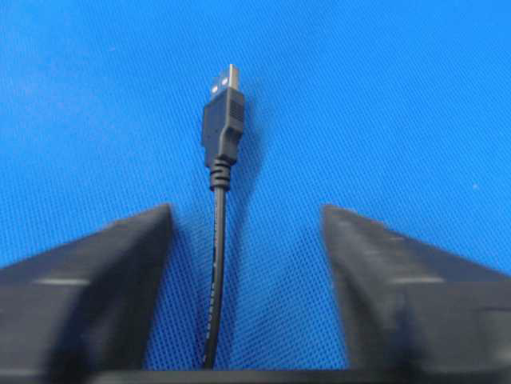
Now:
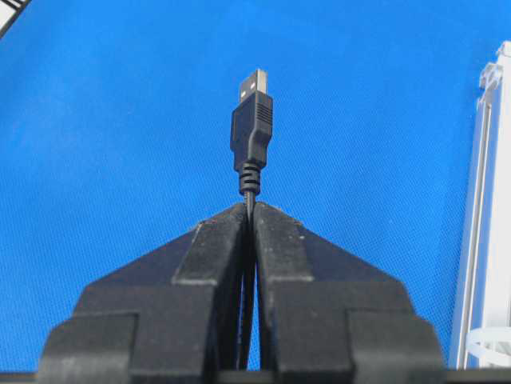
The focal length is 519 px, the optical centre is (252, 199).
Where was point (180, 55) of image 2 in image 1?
out of view
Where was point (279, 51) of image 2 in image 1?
out of view
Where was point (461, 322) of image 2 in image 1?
out of view
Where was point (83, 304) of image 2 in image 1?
on the gripper
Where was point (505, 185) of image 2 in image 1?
out of view
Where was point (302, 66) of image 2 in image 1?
out of view
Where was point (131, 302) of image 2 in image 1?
on the gripper
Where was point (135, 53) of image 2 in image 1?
out of view
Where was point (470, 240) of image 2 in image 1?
out of view
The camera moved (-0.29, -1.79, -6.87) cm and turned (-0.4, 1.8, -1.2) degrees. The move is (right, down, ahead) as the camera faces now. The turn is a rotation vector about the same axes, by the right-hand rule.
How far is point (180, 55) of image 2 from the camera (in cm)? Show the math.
In image 1: out of view, so can't triangulate
Depth ≈ 30.3 cm
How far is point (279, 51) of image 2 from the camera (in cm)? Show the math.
In image 1: out of view, so can't triangulate
Depth ≈ 30.2 cm
